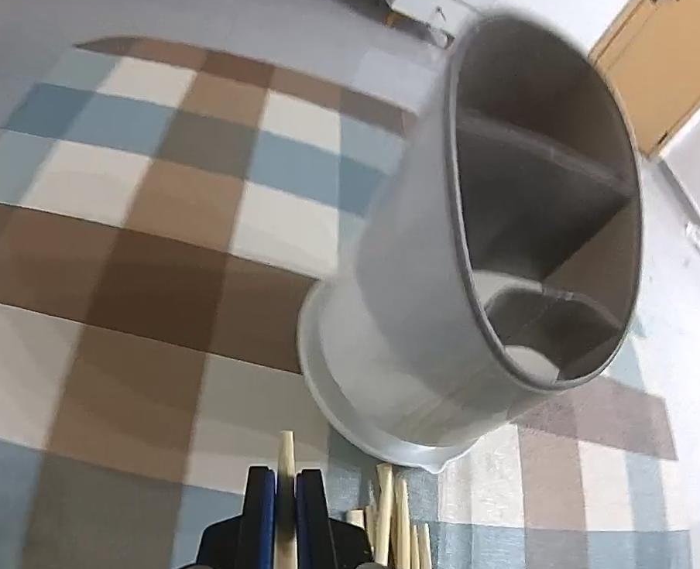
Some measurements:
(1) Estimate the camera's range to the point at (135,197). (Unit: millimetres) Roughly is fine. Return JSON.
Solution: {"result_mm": 261}
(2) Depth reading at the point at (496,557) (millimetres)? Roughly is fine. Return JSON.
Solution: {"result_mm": 224}
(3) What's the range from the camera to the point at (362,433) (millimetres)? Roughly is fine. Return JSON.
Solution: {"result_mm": 212}
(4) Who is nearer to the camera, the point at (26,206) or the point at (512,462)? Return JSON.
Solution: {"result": "point at (26,206)"}
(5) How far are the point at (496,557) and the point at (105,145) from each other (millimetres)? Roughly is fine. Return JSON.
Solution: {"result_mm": 348}
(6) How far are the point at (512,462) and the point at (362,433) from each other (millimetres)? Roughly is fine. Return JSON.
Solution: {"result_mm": 117}
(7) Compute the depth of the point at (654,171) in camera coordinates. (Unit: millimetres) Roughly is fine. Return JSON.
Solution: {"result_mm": 2508}
